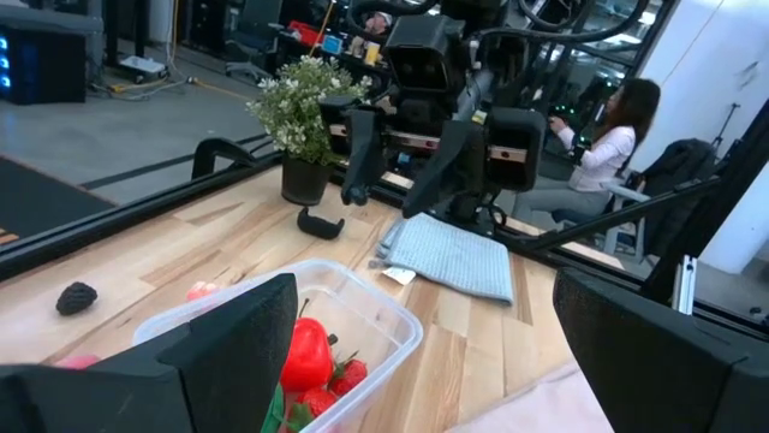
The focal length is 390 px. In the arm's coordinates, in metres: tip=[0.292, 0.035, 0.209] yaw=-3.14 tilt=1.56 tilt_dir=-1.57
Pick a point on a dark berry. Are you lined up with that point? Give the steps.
Dark berry: pixel (76, 298)
Spot straight below the gripper: below the image
Offset right in the image: about -0.217 m
Offset up in the image: about 0.173 m
Image right, in the arm's axes = (cos(yaw), sin(yaw)) = (cos(-3.14), sin(-3.14)) = (-1.000, -0.002)
Image up, in the arm's axes = (-sin(yaw), cos(yaw)) = (0.002, -1.000)
Move = offset right * image right + offset up * image up = -0.217 * (-1.000, -0.002) + 0.173 * (0.002, -1.000) = (0.217, -0.173) m
New position = tip + move = (0.292, 0.035) + (0.217, -0.173) = (0.509, -0.138) m
Length of the move = sqrt(0.217^2 + (-0.173)^2) = 0.278 m
Lined up (within 0.02 m)? 0.278 >= 0.02, so no
